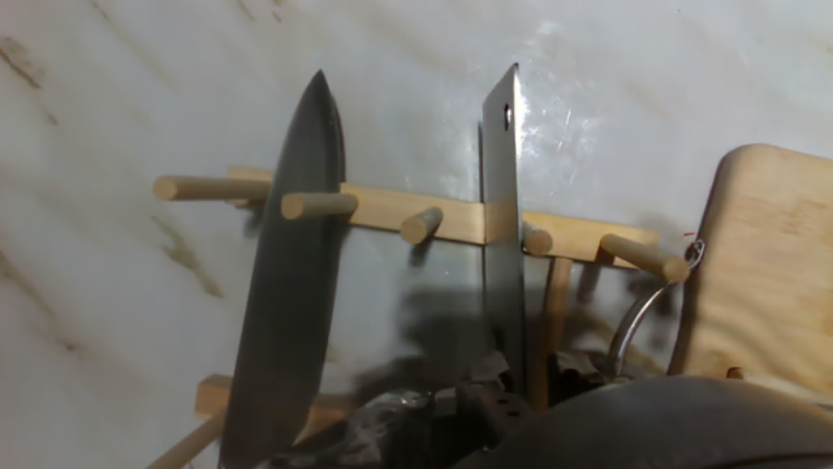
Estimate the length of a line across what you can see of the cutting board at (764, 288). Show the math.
Actual span ≈ 10.3 cm
Endpoints: (753, 370), (784, 150)
Span in pixels = √((784 − 753)² + (370 − 150)²) = 222 px
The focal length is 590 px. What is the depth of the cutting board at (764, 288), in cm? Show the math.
Depth = focal length × actual span ÷ span in pixels = 590 × 10.3 ÷ 222 = 27.4 cm
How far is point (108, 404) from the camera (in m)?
0.323
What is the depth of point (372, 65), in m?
0.305
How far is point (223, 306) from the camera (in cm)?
31.6
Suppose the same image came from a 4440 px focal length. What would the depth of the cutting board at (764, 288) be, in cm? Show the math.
Depth = focal length × actual span ÷ span in pixels = 4440 × 10.3 ÷ 222 = 206.0 cm
